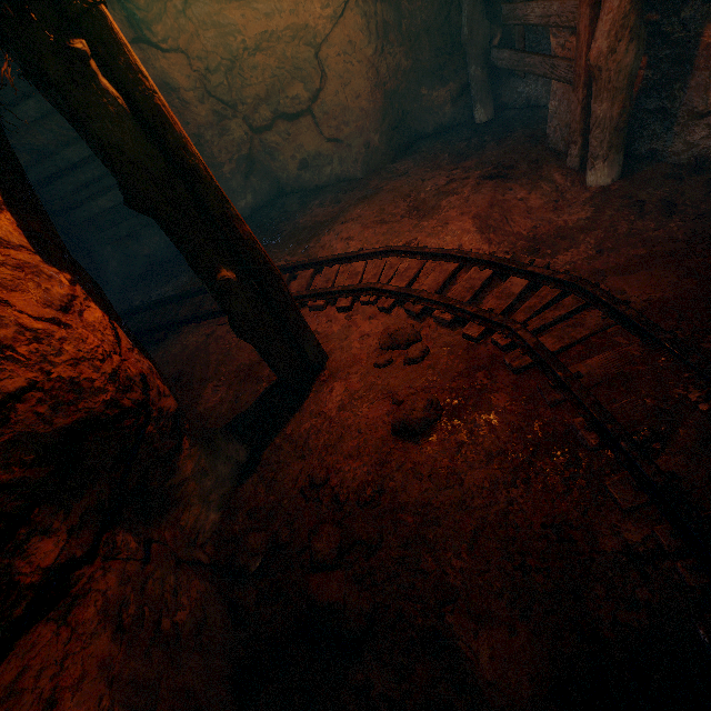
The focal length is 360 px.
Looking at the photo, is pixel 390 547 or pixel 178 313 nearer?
pixel 390 547

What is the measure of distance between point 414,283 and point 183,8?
5370 mm

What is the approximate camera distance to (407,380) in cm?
327

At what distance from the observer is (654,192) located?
382 centimetres

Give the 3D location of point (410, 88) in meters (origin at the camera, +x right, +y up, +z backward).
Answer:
(1.01, 4.89, -6.50)

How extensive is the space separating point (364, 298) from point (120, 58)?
282cm

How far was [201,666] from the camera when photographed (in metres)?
2.07

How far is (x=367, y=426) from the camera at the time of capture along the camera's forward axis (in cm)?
304

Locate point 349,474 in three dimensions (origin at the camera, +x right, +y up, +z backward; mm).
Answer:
(-48, -934, -2781)

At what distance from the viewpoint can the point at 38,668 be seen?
1.40 metres

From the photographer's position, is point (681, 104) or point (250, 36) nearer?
point (681, 104)

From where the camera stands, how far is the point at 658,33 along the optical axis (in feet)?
11.8

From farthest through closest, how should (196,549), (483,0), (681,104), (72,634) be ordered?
(483,0) → (681,104) → (196,549) → (72,634)

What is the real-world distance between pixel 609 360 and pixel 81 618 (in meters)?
3.51

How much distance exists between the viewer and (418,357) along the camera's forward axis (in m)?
3.36

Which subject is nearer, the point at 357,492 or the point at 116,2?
the point at 357,492

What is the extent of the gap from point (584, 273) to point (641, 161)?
1955 mm

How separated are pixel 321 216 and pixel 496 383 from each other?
192 inches

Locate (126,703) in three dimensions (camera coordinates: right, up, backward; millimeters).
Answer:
(-1050, -1594, -1627)

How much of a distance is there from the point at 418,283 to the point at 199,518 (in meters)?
3.24

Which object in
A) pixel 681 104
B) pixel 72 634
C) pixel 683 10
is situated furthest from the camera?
pixel 681 104

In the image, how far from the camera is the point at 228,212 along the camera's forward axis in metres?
2.63

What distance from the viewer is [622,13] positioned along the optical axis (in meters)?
3.12
